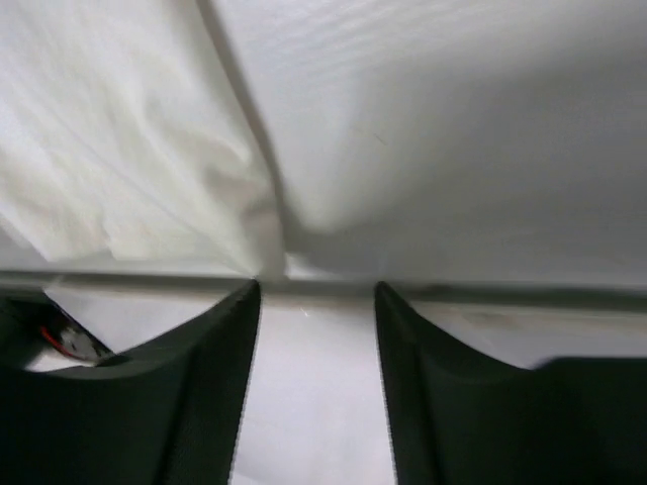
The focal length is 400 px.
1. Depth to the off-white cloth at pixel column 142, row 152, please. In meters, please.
About 0.154 meters.
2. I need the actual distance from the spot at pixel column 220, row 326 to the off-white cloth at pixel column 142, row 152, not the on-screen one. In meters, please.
That's roughly 0.091 meters.
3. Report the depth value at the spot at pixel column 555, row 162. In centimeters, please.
I'd estimate 9.5 centimeters.
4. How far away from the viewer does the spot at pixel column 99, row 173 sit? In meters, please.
It's about 0.176 meters away.
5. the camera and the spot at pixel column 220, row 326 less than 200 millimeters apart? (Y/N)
Y
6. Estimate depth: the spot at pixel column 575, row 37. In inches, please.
Roughly 3.1 inches.
